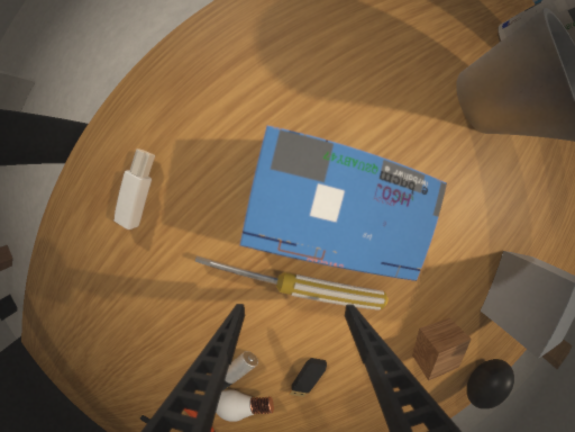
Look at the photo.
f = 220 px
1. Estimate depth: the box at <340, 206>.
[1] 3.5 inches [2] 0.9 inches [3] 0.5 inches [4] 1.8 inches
[1] 3.5 inches
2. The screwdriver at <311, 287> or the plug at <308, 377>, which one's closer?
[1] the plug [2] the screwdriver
[2] the screwdriver
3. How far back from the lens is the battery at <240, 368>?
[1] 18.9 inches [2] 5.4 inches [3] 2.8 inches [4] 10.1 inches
[2] 5.4 inches
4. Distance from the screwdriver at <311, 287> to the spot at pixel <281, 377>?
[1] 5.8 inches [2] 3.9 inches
[2] 3.9 inches
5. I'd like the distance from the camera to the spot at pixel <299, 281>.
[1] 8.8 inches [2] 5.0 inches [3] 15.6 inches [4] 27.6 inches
[2] 5.0 inches
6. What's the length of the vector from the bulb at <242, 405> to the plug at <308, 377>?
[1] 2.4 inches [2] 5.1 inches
[1] 2.4 inches
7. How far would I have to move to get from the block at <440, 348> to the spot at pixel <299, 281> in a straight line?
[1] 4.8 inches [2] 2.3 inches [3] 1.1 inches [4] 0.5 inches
[1] 4.8 inches
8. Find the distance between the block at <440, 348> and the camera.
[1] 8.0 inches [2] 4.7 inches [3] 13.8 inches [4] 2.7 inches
[2] 4.7 inches
